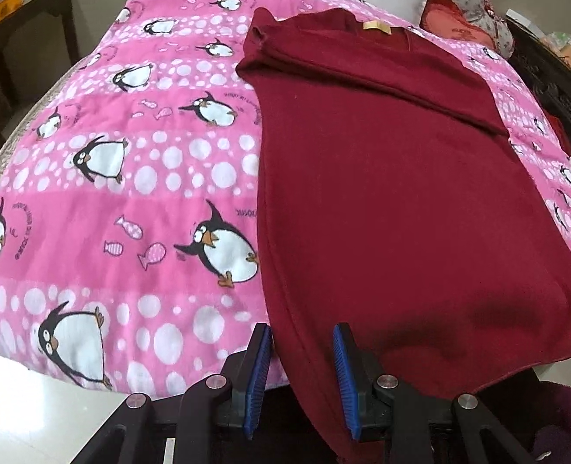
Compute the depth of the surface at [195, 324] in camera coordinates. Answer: 5in
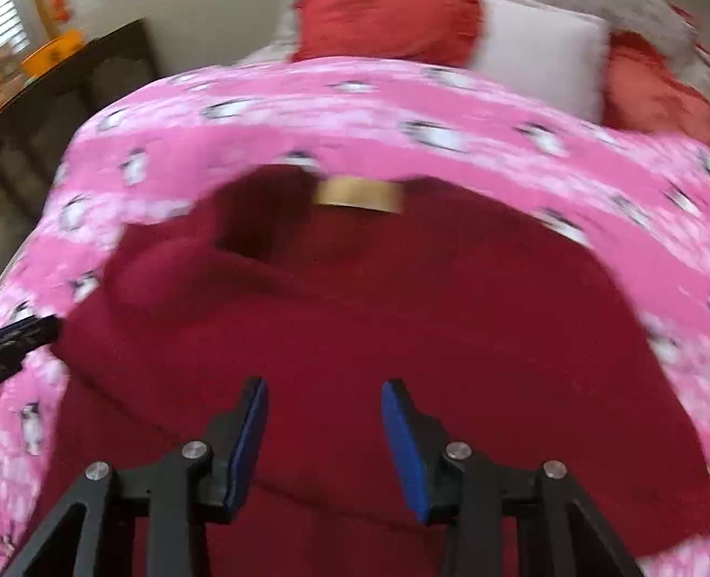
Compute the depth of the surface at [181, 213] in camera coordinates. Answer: 10in
